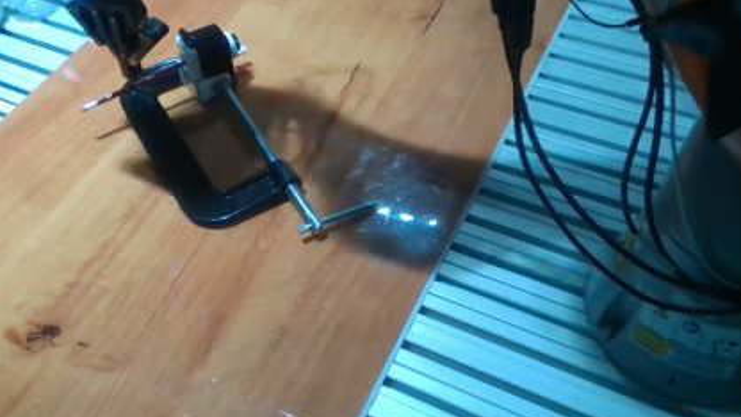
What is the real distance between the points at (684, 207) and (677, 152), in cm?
5.0
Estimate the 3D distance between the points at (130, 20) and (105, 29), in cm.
4.8
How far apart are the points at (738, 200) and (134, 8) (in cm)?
61.5
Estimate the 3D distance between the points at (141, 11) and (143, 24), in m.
0.013
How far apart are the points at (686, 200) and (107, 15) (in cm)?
61.8
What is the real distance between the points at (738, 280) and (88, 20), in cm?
71.6
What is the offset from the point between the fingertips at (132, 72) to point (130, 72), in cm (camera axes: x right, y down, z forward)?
0.3, 0.3, -2.0
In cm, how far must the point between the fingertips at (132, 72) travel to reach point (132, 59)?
3.6
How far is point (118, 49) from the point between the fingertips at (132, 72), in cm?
4.0
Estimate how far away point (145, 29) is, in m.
0.896
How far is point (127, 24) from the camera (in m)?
0.894
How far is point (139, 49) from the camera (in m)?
0.914
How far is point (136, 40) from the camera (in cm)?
94.2
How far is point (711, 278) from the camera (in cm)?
67.6
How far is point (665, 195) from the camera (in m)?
0.700
